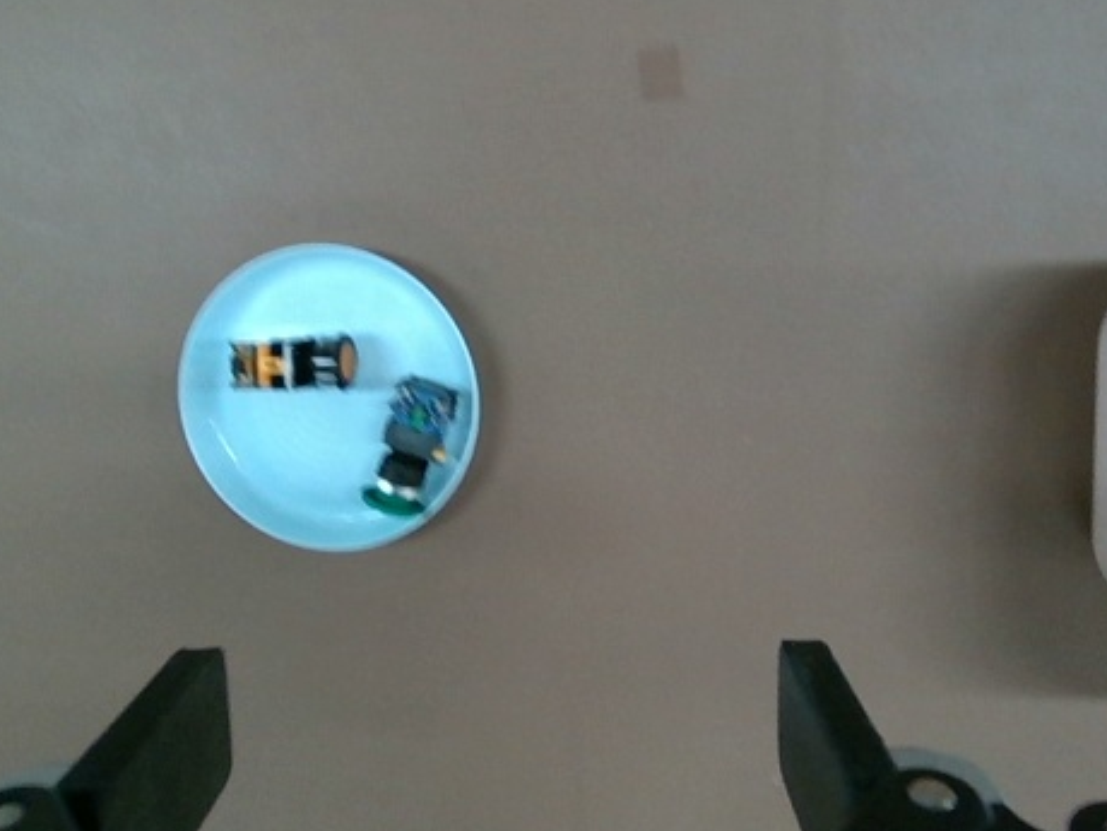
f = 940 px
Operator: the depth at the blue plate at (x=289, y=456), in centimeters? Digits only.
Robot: 58.3
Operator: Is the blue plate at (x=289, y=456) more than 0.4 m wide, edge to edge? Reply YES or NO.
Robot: NO.
